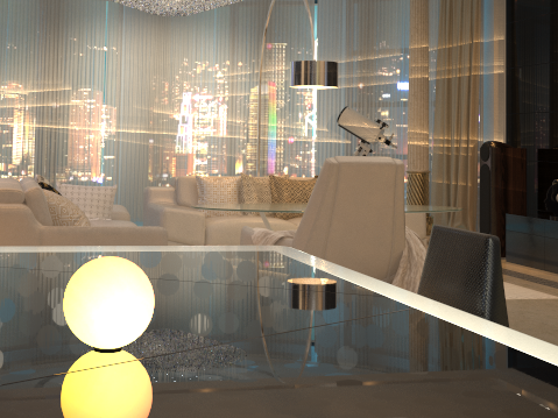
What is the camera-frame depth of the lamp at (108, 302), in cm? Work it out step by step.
Edges: (108, 256), (108, 350)
Physical span parallel to the image plane ≈ 13.1 cm
Span in the image = 350 - 256 = 94 px
Focal length ≈ 1030 px
Distance = focal length · physical span / span in the image = 1030 · 13.1 / 94 = 143.5 cm
